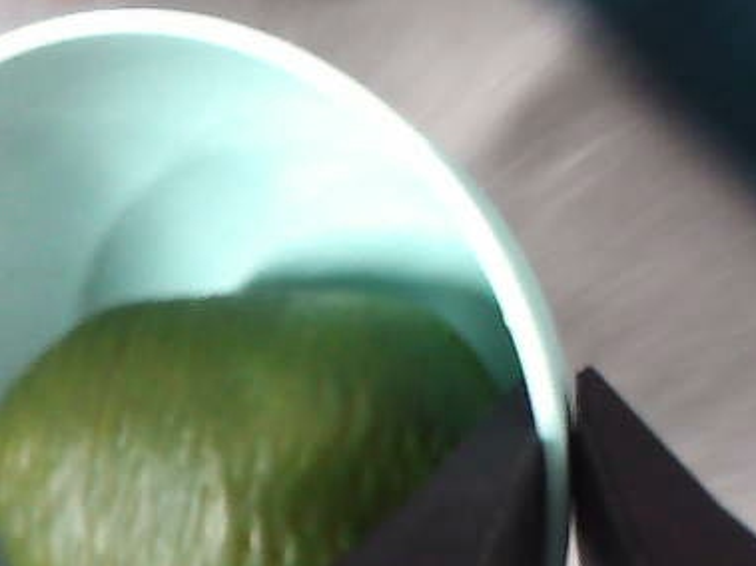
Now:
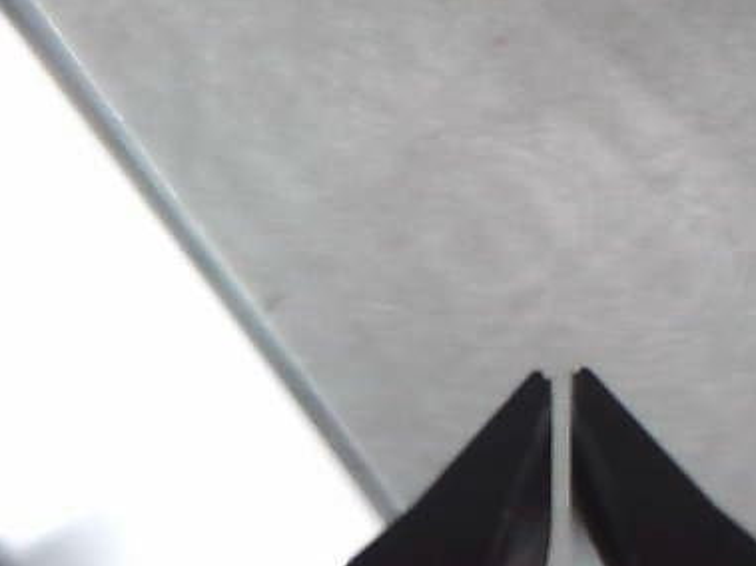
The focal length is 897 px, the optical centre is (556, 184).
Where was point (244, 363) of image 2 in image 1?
out of view
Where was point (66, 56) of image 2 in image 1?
out of view
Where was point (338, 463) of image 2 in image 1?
out of view
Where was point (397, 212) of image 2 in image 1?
hidden
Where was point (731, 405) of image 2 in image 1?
out of view
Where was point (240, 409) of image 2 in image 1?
out of view
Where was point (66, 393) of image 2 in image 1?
out of view
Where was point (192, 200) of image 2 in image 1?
out of view
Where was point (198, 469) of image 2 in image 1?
out of view
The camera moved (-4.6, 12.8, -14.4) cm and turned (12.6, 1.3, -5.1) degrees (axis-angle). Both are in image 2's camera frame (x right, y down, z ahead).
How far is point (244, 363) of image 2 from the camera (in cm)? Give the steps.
In image 1: out of view, so can't triangulate
Depth by eye ≈ 35.3 cm
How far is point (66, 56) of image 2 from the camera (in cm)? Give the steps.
In image 1: out of view, so can't triangulate
Depth by eye ≈ 42.2 cm
